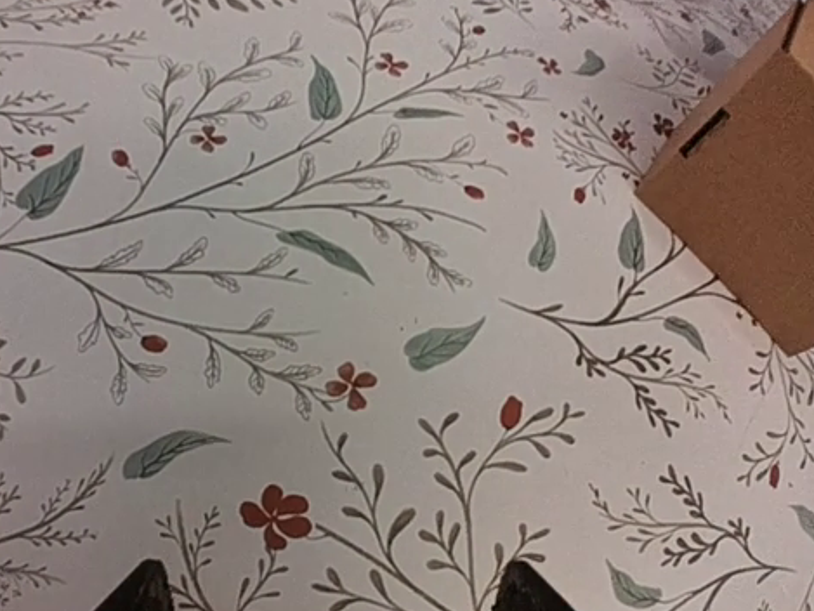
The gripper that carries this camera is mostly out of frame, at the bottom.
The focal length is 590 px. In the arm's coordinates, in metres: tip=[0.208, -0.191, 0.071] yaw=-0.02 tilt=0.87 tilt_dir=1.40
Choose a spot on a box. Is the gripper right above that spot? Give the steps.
Box: at (773, 179)
Spot straight below the gripper: (290, 574)
Error right in the picture ~ 0.170 m
Error up in the picture ~ 0.123 m
Picture right, in the arm's axes = (cos(yaw), sin(yaw)) = (cos(-0.02), sin(-0.02)) = (1.000, -0.020)
Picture up, in the arm's axes = (-sin(yaw), cos(yaw)) = (0.020, 1.000)
Move = error right * picture right + error up * picture up = 0.170 * (1.000, -0.020) + 0.123 * (0.020, 1.000) = (0.172, 0.120) m
Target = tip + move = (0.208, -0.191) + (0.172, 0.120) = (0.380, -0.071) m
Length of the move = sqrt(0.172**2 + 0.120**2) = 0.210 m
Lined up (within 0.02 m)? 0.210 >= 0.02, so no
